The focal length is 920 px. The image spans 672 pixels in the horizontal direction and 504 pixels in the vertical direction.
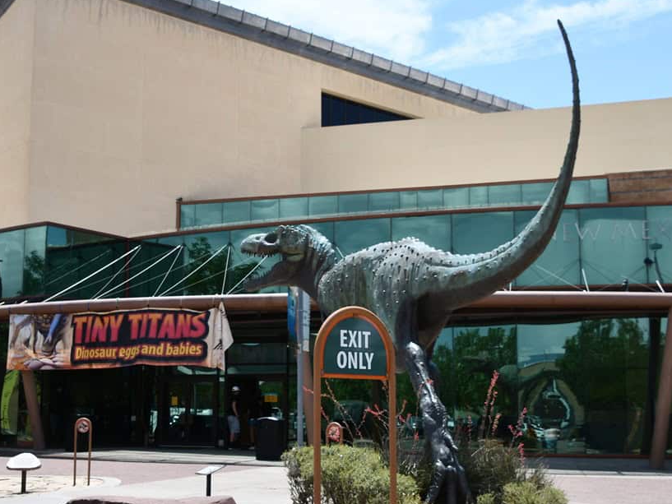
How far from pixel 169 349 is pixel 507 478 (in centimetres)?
1424

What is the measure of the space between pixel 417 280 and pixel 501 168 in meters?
24.8

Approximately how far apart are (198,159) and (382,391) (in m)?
15.6

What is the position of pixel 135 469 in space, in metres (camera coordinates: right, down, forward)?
(-4.13, 4.49, 18.57)

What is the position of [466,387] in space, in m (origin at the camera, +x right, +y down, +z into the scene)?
(3.16, 3.30, 22.54)

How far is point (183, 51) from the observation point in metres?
34.2

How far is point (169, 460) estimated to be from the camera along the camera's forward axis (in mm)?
21411

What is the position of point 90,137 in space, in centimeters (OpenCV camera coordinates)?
(-841, -392, 3104)

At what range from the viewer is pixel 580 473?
19223 millimetres

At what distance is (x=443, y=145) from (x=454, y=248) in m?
13.6

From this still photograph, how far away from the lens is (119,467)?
63.3ft

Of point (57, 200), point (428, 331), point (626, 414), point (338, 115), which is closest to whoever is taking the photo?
point (428, 331)

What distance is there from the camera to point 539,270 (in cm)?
2193

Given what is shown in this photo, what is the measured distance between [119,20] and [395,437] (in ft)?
97.0

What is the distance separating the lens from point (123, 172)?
31.8m

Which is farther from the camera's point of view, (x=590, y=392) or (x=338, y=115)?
(x=338, y=115)

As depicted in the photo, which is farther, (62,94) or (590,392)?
(62,94)

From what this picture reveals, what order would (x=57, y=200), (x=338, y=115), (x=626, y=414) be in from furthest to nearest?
(x=338, y=115) → (x=57, y=200) → (x=626, y=414)

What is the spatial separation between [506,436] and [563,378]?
6.66 ft

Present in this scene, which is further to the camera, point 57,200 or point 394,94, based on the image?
point 394,94

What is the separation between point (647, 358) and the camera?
21896 mm

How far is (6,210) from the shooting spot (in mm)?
30098

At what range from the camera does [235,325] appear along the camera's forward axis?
83.0 ft
